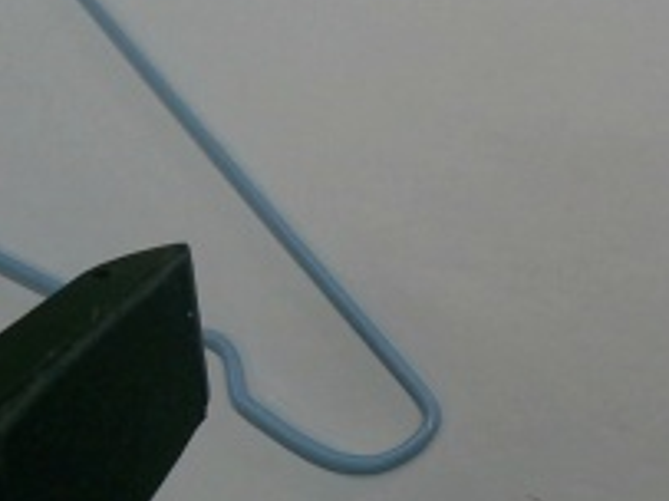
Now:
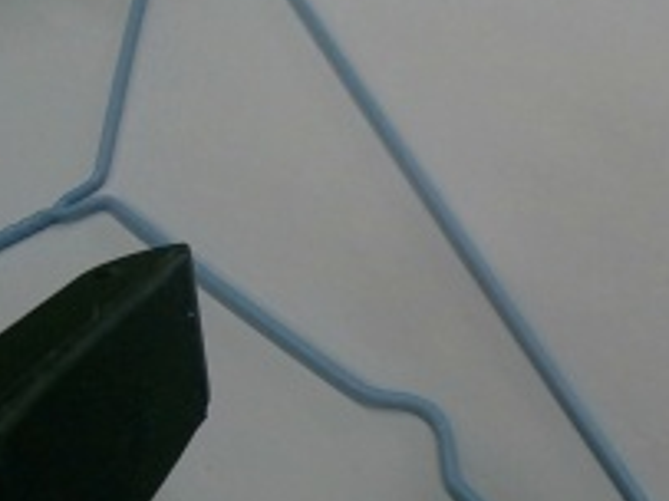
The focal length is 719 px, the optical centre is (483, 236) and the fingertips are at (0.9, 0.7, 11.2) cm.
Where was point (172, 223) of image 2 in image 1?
out of view
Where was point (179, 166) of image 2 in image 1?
out of view
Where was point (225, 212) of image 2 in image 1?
[21, 206]
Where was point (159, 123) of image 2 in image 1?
out of view
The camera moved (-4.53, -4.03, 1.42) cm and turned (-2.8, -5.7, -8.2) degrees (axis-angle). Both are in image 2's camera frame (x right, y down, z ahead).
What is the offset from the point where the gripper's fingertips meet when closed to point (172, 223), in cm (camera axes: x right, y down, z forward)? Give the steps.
Same point in image 1: out of view, so can't triangulate
Depth ≈ 25.2 cm
Right of the camera = (x - centre x) · depth / focal length = (172 - 483) · 25.2 / 719 = -10.9 cm
Down from the camera = (y - centre y) · depth / focal length = (223 - 236) · 25.2 / 719 = -0.5 cm
From the fingertips = (right, down, depth) - fingertips = (-10.9, -0.5, 25.2) - (0.9, 0.7, 11.2) = (-11.8, -1.2, 14.0) cm
Would closing now pinch that exact spot? no
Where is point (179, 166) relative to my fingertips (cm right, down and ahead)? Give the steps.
Same point in image 1: out of view, so can't triangulate
Depth ≈ 26.5 cm
Right of the camera = (x - centre x) · depth / focal length = (179 - 483) · 26.5 / 719 = -11.2 cm
Down from the camera = (y - centre y) · depth / focal length = (166 - 236) · 26.5 / 719 = -2.6 cm
From the fingertips = (right, down, depth) - fingertips = (-11.2, -2.6, 26.5) - (0.9, 0.7, 11.2) = (-12.1, -3.3, 15.3) cm
Would closing now pinch that exact spot? no
